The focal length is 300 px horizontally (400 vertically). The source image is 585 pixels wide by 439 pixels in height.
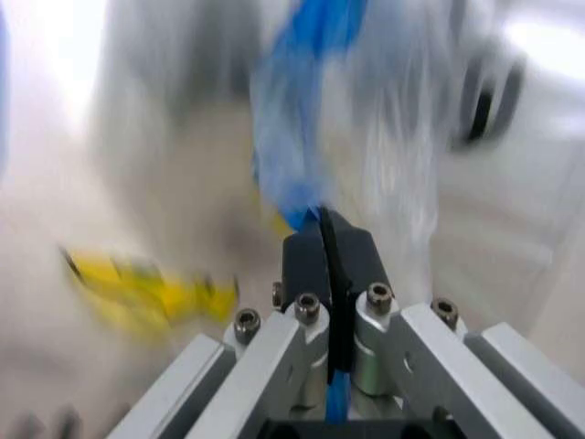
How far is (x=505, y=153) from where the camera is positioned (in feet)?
0.518

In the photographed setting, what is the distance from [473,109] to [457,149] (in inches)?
0.75

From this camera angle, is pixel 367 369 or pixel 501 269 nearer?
pixel 367 369

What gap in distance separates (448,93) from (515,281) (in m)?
0.105

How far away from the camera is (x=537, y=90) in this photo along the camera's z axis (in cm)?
14.1

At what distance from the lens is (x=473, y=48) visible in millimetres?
144

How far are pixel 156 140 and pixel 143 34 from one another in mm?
56

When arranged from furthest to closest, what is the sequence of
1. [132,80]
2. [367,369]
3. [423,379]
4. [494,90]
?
[132,80]
[494,90]
[367,369]
[423,379]

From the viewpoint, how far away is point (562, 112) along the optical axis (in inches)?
5.56

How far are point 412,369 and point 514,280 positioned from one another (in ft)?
0.534

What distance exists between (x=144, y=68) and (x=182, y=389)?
165mm

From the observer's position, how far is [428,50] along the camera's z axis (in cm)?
15.7

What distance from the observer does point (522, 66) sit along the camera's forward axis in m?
0.139

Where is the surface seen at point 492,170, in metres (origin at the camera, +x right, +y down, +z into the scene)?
(0.114, -0.021, 0.165)

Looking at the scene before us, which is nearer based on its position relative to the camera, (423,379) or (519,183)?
(423,379)

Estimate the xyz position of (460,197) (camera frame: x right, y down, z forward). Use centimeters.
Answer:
(10.5, -1.1, 18.1)

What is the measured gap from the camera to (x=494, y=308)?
8.15 inches

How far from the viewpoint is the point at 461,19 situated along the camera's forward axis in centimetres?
14.2

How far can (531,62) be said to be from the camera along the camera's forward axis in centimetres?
13.8

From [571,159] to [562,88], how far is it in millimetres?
30

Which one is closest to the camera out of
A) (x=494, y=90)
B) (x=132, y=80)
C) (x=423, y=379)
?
(x=423, y=379)

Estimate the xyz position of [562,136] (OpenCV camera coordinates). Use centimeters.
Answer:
(13.5, -3.2, 14.5)

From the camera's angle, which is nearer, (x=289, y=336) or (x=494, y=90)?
(x=289, y=336)
